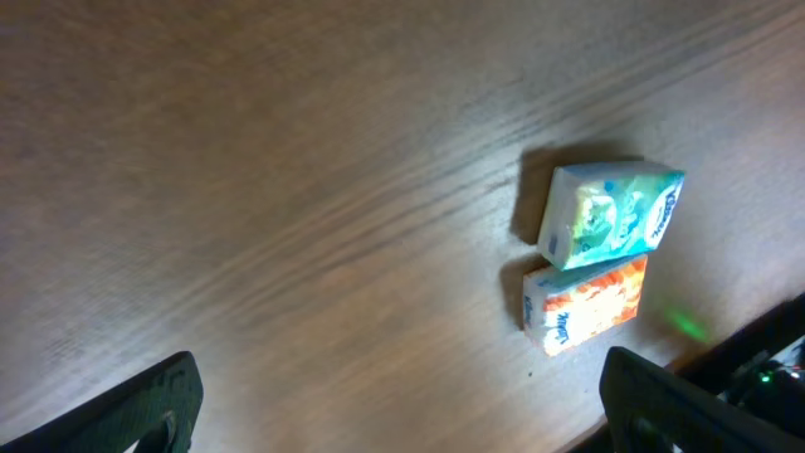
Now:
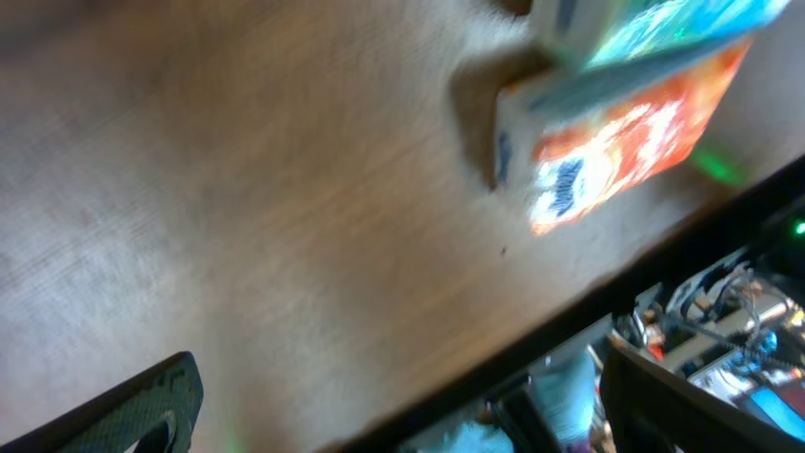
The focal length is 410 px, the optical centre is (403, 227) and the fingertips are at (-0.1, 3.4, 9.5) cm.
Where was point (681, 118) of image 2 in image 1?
[621, 293]
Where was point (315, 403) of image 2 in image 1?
out of view
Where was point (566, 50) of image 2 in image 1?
[555, 260]
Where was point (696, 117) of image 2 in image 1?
[630, 292]
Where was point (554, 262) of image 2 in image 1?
[567, 388]
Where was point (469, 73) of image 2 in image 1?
[510, 267]
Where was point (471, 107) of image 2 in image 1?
[509, 284]
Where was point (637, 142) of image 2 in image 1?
[599, 304]
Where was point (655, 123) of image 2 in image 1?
[607, 295]
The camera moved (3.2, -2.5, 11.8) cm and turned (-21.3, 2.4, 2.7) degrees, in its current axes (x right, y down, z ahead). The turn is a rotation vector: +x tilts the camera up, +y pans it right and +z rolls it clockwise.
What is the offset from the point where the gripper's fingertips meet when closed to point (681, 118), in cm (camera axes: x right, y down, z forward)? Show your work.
Match in image 1: (621, 293)
Lens distortion: small
With the camera's turn undone = (621, 293) rotated by (21.3, -2.4, -2.7) degrees = (601, 129)
Shift in x = 601 − 681 = -80 px
Pixels from centre = 601 − 403 = 198 px
Depth = (focal length × move right − pixels from centre × move ahead) ÷ shift = (410 × 3.2 − 198 × 11.8) ÷ (-80) = (1312 − 2336.4) ÷ (-80) = -1024.4 ÷ (-80) = 12.8 cm
Right of the camera ≈ 8.8 cm
Down from the camera ≈ -3.5 cm
Offset = (right, down, depth) − fingertips = (8.8, -3.5, 12.8) − (-0.1, 3.4, 9.5) = (8.9, -6.9, 3.3) cm
Would closing now pinch that exact spot? no
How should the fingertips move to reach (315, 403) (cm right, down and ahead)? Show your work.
Match in image 1: out of view, so can't triangulate
Depth by eye ≈ 23.9 cm
Right of the camera = (x − centre x) × depth ÷ focal length = (315 − 403) × 23.9 ÷ 410 = -5.1 cm
Down from the camera = (y − centre y) × depth ÷ focal length = (403 − 227) × 23.9 ÷ 410 = 10.3 cm
Offset = (right, down, depth) − fingertips = (-5.1, 10.3, 23.9) − (-0.1, 3.4, 9.5) = (-5.0, 6.9, 14.4) cm
Would closing now pinch that exact spot? no
